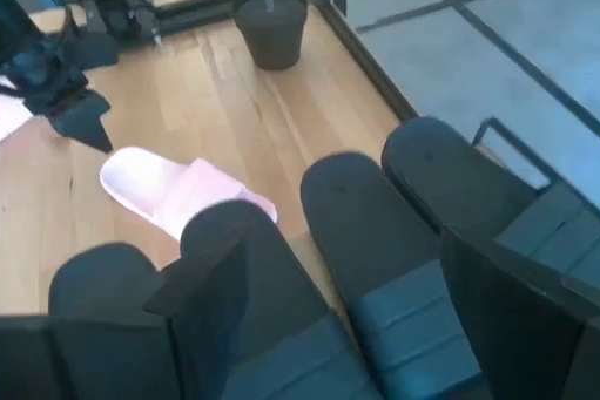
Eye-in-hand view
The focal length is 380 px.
The black slide at x=377, y=242 lies ahead of the gripper tips, along the gripper axis, by 151 mm.
To reach the black slide at x=377, y=242, the hand has to go right.
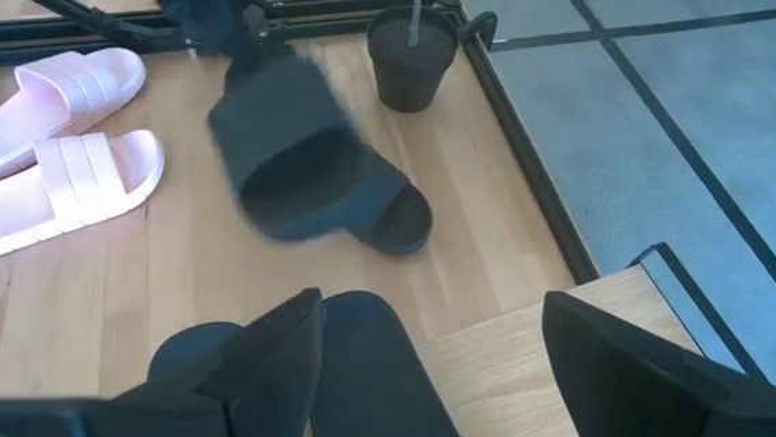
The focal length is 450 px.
The black slide at x=316, y=184 lies ahead of the gripper tips, along the gripper axis, by 159 mm.
To reach the black slide at x=316, y=184, the hand has to go left.
